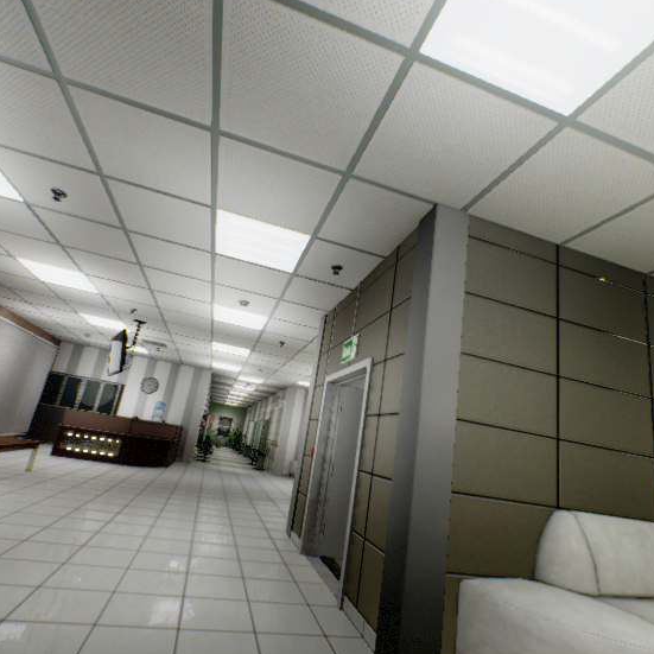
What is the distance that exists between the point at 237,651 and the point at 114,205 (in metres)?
4.01

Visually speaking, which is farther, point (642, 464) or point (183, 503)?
point (183, 503)

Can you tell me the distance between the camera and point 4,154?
3.37 m

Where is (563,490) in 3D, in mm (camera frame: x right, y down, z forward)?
(1777, 1241, 2849)

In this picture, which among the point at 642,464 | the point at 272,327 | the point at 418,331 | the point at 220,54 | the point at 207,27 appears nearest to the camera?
the point at 207,27

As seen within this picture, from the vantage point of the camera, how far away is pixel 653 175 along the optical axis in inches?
101

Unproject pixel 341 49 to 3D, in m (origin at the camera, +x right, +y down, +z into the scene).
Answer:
(0.07, -1.46, 2.09)

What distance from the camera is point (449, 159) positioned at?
270 cm

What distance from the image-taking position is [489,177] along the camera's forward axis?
280cm

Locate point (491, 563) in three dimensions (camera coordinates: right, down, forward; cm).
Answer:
(112, 162, 254)

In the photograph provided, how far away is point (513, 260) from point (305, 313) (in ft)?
11.6

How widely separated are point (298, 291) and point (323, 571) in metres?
3.43

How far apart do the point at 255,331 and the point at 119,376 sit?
7.89 metres

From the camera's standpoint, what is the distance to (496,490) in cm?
269

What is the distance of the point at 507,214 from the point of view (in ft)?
10.3

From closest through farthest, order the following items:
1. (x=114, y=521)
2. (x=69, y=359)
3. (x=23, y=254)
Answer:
(x=114, y=521), (x=23, y=254), (x=69, y=359)

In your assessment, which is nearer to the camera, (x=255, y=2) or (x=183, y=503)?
(x=255, y=2)

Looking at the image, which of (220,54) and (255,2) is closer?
(255,2)

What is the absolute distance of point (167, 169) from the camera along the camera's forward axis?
323 cm

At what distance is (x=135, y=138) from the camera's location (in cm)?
294

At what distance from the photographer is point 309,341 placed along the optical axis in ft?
25.6

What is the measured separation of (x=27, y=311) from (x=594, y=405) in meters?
11.3

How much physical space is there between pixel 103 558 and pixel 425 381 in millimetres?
3237
